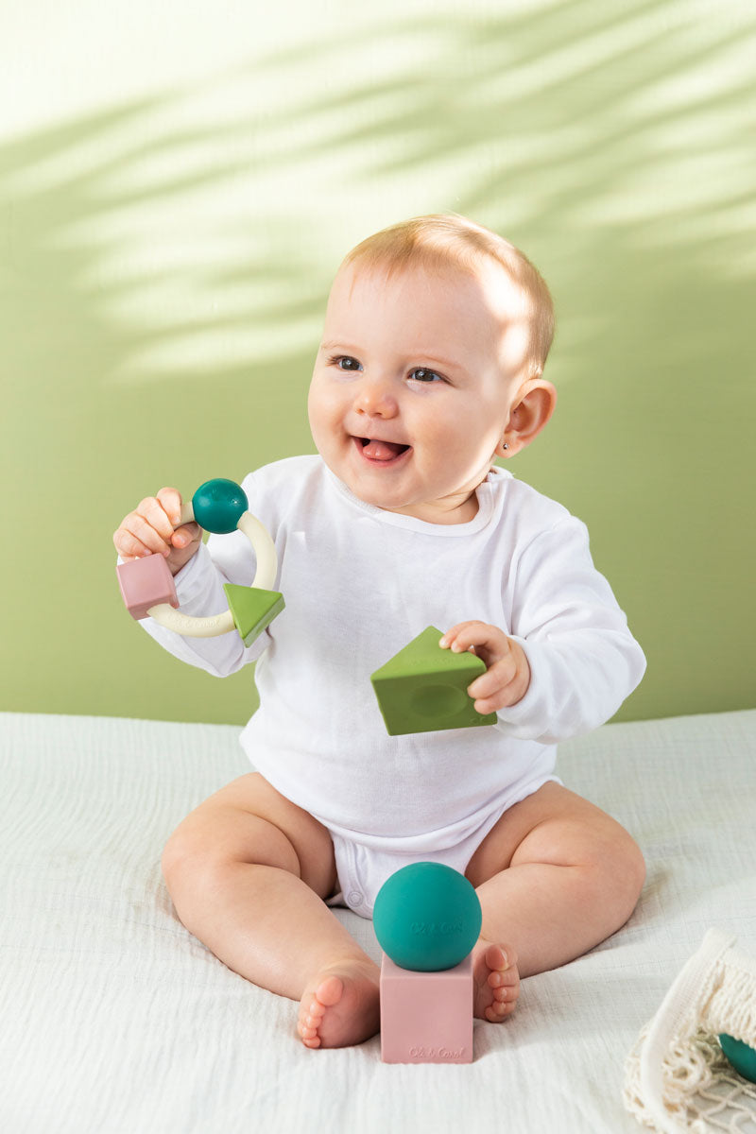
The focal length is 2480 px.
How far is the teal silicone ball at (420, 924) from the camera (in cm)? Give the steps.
Endpoints: (427, 862), (427, 973)
True span ≈ 5.3 cm
Span in the image = 973 − 862 = 111 px
Distance = focal length × true span / span in the image = 2480 × 5.3 / 111 = 118.4 cm
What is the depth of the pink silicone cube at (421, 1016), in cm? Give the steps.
Endpoints: (385, 955), (385, 1063)
True span ≈ 5.1 cm
Span in the image = 1063 − 955 = 108 px
Distance = focal length × true span / span in the image = 2480 × 5.1 / 108 = 117.1 cm
